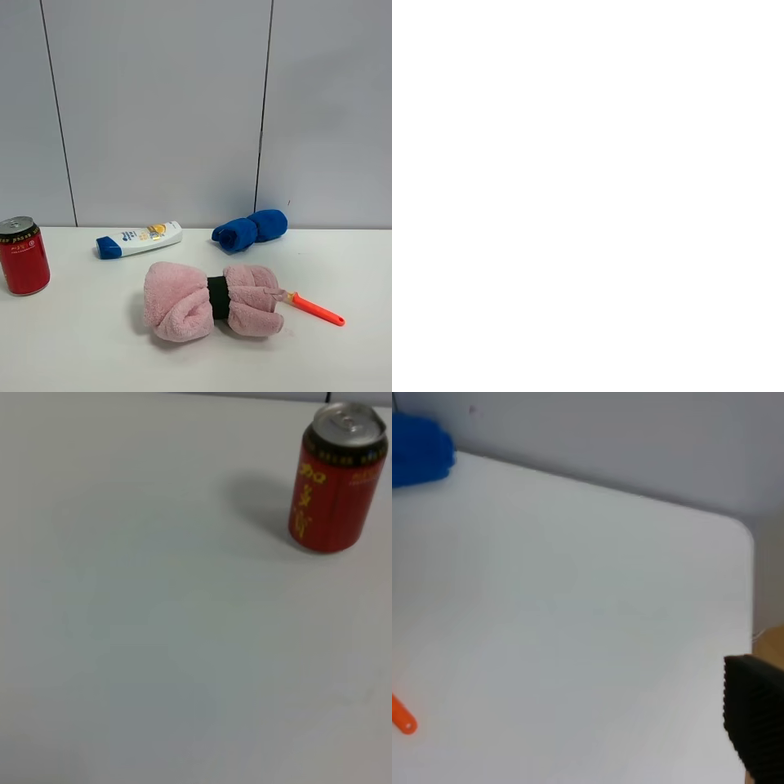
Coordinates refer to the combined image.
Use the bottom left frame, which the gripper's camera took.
[request] how far till the fingertips are even with the red can at column 337, row 478
1: 24.0 centimetres
2: 34.0 centimetres
[reply] 2
[request] What left/right and up/down correction puts the red can at column 337, row 478 dead ahead of the jaws?
1: right by 15.5 centimetres, up by 1.8 centimetres
2: left by 15.5 centimetres, up by 1.8 centimetres
[reply] 1
